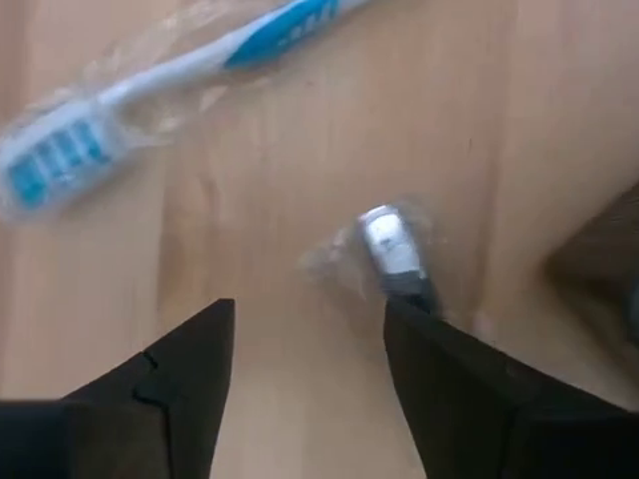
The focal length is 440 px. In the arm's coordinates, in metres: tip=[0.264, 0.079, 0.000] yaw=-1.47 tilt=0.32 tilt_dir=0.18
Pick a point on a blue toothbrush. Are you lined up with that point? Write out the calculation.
Blue toothbrush: at (67, 156)
Where the gripper would land: (315, 305)
Gap right in the image ~ -0.063 m
Gap up in the image ~ 0.041 m
Image right, in the arm's axes = (cos(yaw), sin(yaw)) = (cos(-1.47), sin(-1.47)) = (0.101, -0.995)
Image up, in the arm's axes = (-sin(yaw), cos(yaw)) = (0.995, 0.101)
Move = gap right * image right + gap up * image up = -0.063 * (0.101, -0.995) + 0.041 * (0.995, 0.101) = (0.034, 0.067) m
Target = tip + move = (0.264, 0.079) + (0.034, 0.067) = (0.298, 0.146) m
Length of the move = sqrt(0.034**2 + 0.067**2) = 0.075 m
Lined up (within 0.02 m)? 0.075 >= 0.02, so no
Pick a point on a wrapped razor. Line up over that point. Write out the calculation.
Wrapped razor: at (394, 253)
Where the gripper would land: (315, 305)
Gap right in the image ~ 0.023 m
Gap up in the image ~ 0.015 m
Image right, in the arm's axes = (cos(yaw), sin(yaw)) = (cos(-1.47), sin(-1.47)) = (0.101, -0.995)
Image up, in the arm's axes = (-sin(yaw), cos(yaw)) = (0.995, 0.101)
Move = gap right * image right + gap up * image up = 0.023 * (0.101, -0.995) + 0.015 * (0.995, 0.101) = (0.017, -0.021) m
Target = tip + move = (0.264, 0.079) + (0.017, -0.021) = (0.281, 0.058) m
Length of the move = sqrt(0.017**2 + (-0.021)**2) = 0.027 m
Lined up already (within 0.02 m)? 0.027 >= 0.02, so no
